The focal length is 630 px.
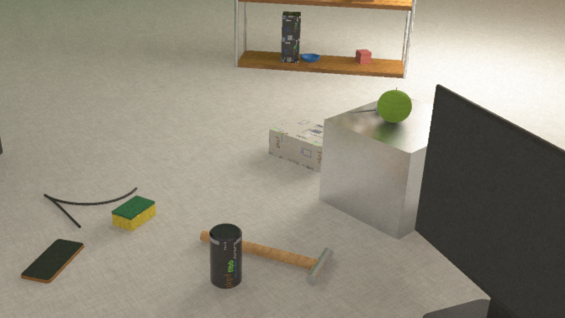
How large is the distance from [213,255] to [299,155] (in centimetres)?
60.5

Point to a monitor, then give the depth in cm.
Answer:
(529, 250), 103.4 cm

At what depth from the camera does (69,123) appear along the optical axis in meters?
2.038

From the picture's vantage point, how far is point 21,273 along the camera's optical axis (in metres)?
1.298

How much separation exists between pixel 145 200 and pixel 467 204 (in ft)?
2.507

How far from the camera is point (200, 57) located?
272.3cm

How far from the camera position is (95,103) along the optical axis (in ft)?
7.238

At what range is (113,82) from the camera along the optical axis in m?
2.401

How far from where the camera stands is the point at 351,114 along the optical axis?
5.169 feet

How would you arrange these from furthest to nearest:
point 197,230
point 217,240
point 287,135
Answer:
point 287,135 → point 197,230 → point 217,240

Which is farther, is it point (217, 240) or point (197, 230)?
point (197, 230)

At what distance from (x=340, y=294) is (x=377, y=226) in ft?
0.900

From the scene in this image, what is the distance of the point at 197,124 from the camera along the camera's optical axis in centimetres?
205.8

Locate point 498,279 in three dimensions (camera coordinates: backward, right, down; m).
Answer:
(-1.115, 0.377, 0.211)

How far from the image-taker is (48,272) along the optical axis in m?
1.304

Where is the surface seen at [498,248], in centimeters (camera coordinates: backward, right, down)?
(-110.1, 37.3, 15.5)

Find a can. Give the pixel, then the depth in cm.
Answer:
[225, 256], 125.1 cm

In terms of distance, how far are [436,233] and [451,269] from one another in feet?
0.521

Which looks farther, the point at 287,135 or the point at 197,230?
the point at 287,135

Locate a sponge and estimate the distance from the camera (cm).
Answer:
[134,213], 147.3 cm
